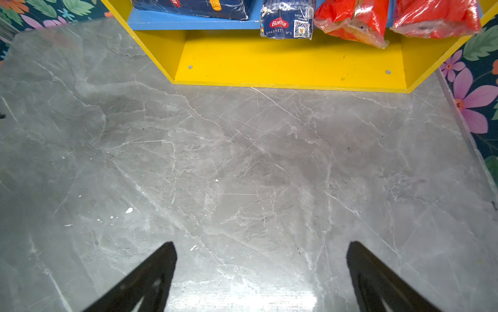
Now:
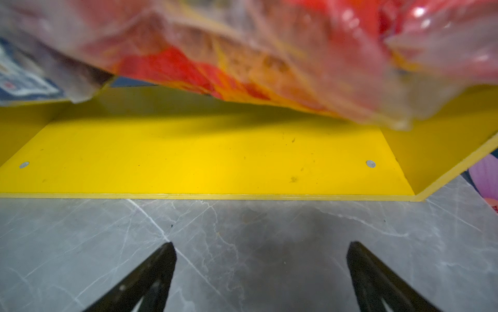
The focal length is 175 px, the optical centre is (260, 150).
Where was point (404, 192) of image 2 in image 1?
[401, 87]
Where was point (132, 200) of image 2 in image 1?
[254, 87]
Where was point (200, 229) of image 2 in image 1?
[292, 102]
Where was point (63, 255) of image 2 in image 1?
[232, 109]
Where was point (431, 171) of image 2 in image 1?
[417, 74]
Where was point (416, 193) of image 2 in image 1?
[407, 87]
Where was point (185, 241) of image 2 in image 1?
[286, 106]
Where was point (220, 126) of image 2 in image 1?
[297, 45]
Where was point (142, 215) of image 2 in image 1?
[262, 95]
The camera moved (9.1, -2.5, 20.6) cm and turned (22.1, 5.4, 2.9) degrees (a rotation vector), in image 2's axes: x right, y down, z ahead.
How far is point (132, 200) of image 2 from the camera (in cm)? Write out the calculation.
Match in image 1: (254, 87)
Lens distortion: small
Without the rotation = (254, 87) rotated by (-22.1, -5.4, -2.9) degrees = (237, 158)
Shift in x = 237 - 132 = 105 px
Pixels from centre = 237 - 260 = -23 px
Depth = (focal length * move right - pixels from centre * move ahead) / shift = (175 * 9.1 - (-23) * 20.6) / 105 = (1592.5 - (-473.8)) / 105 = 2066.3 / 105 = 19.7 cm
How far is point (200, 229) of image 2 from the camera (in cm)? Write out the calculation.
Match in image 1: (292, 102)
Lens distortion: small
Without the rotation = (292, 102) rotated by (-22.1, -5.4, -2.9) degrees = (274, 170)
Shift in x = 274 - 200 = 74 px
Pixels from centre = 274 - 260 = 14 px
Depth = (focal length * move right - pixels from centre * move ahead) / shift = (175 * 9.1 - 14 * 20.6) / 74 = (1592.5 - 288.4) / 74 = 1304.1 / 74 = 17.6 cm
